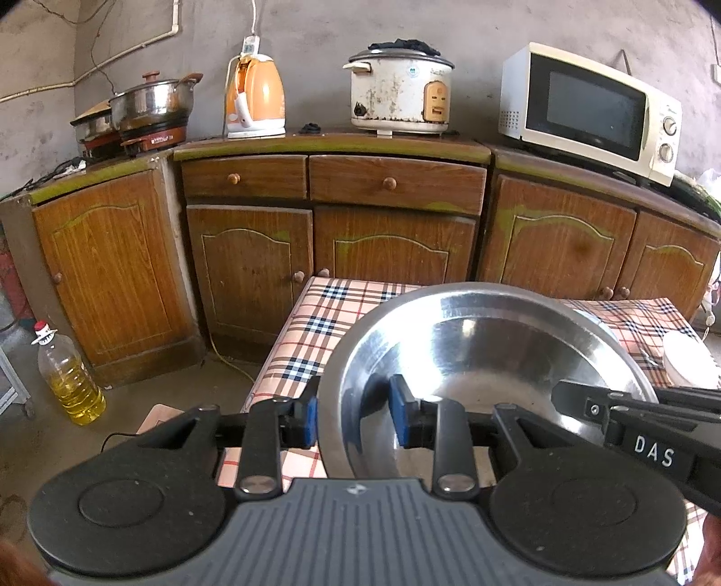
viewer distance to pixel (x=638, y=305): 592 mm
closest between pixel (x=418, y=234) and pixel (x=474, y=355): pixel (x=474, y=355)
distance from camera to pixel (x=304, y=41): 899 mm
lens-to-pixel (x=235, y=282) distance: 888 mm
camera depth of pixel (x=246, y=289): 890 mm
